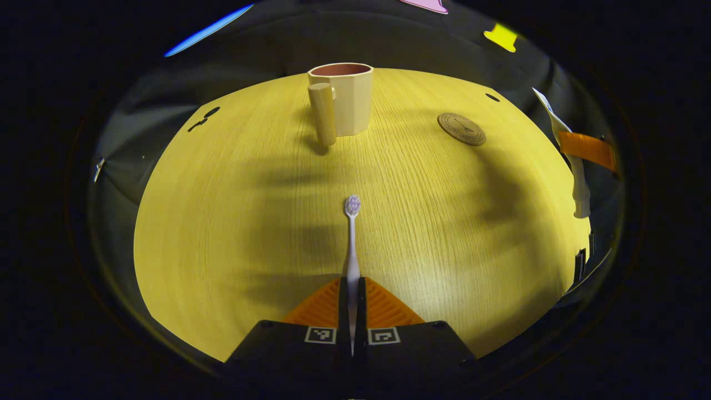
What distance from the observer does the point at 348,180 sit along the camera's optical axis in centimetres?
18.7

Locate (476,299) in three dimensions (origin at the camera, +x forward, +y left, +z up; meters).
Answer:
(0.124, -0.124, -0.110)

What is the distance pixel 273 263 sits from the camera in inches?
5.70

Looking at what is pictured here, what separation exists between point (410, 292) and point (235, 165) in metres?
0.268

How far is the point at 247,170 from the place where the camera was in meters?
0.196

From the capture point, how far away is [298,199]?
176 millimetres

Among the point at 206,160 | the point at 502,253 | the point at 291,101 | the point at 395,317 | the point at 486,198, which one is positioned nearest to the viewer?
the point at 395,317

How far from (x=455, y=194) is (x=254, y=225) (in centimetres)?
22.1

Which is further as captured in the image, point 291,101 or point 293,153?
point 291,101

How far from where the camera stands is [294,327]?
0.206 ft

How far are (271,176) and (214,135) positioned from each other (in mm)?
211

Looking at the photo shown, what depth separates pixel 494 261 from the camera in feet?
0.462

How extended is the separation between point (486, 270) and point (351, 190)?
176mm

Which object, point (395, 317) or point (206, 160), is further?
point (206, 160)

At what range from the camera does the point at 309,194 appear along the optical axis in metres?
0.179

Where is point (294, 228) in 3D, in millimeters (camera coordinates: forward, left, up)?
(162, 57, -26)

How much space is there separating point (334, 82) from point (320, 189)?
13.0 cm

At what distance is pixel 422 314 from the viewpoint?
0.403 feet

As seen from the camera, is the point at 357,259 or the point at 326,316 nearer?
the point at 326,316

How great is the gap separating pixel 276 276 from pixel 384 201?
0.435 ft

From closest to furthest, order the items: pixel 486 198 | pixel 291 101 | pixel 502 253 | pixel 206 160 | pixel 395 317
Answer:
pixel 395 317 < pixel 502 253 < pixel 486 198 < pixel 206 160 < pixel 291 101

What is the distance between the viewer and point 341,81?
142 mm

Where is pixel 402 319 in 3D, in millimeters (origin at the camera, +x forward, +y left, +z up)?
(78, -28, -74)
